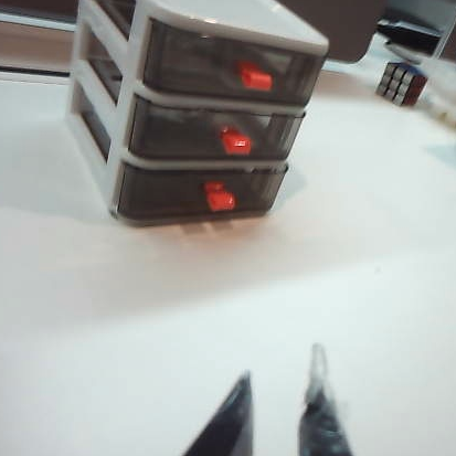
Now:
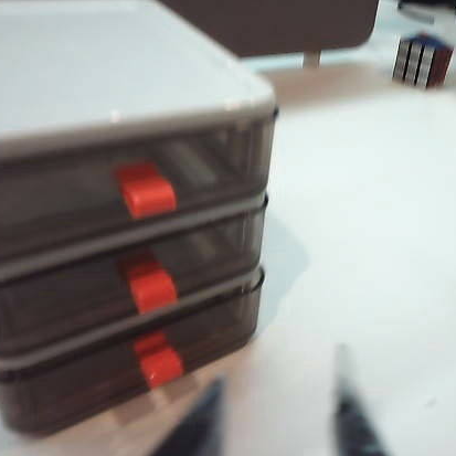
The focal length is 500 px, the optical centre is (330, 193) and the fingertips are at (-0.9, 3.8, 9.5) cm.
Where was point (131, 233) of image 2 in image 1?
[231, 103]
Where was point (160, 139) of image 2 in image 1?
[266, 49]
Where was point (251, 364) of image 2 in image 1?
[266, 226]
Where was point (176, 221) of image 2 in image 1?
[256, 105]
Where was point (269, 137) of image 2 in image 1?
[317, 70]
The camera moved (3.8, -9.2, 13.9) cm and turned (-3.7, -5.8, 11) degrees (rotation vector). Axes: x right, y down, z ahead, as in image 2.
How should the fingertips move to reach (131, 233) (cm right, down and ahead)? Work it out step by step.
Same point in image 1: (231, 103)
Lens distortion: small
Without the rotation = (231, 103) rotated by (3.7, 5.8, -11) degrees = (263, 87)
Shift in y = 87 - 233 = -146 px
Pixels from centre = 87 - 193 = -106 px
Depth = (focal length * move down - pixels from centre * move ahead) / shift = (500 * (-9.2) - (-106) * 13.9) / (-146) = (-4600 - (-1473.4)) / (-146) = -3126.6 / (-146) = 21.4 cm
Right of the camera = (x - centre x) * depth / focal length = (131 - 330) * 21.4 / 500 = -8.5 cm
Down from the camera = (y - centre y) * depth / focal length = (233 - 193) * 21.4 / 500 = 1.7 cm
Offset = (right, down, depth) - fingertips = (-8.5, 1.7, 21.4) - (-0.9, 3.8, 9.5) = (-7.6, -2.1, 11.9) cm
If I closed now, would that point be between the fingertips? no
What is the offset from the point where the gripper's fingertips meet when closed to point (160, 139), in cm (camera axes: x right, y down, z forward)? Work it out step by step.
Same point in image 1: (266, 49)
Lens distortion: small
Without the rotation = (266, 49) rotated by (3.7, 5.8, -11) degrees = (286, 26)
Shift in x = 286 - 160 = 126 px
Pixels from centre = 286 - 330 = -44 px
Depth = (focal length * move right - pixels from centre * move ahead) / shift = (500 * 3.8 - (-44) * 13.9) / 126 = (1900 - (-611.6)) / 126 = 2511.6 / 126 = 19.9 cm
Right of the camera = (x - centre x) * depth / focal length = (160 - 330) * 19.9 / 500 = -6.8 cm
Down from the camera = (y - centre y) * depth / focal length = (139 - 193) * 19.9 / 500 = -2.1 cm
Offset = (right, down, depth) - fingertips = (-6.8, -2.1, 19.9) - (-0.9, 3.8, 9.5) = (-5.9, -5.9, 10.4) cm
If I closed now, would that point be between the fingertips? no
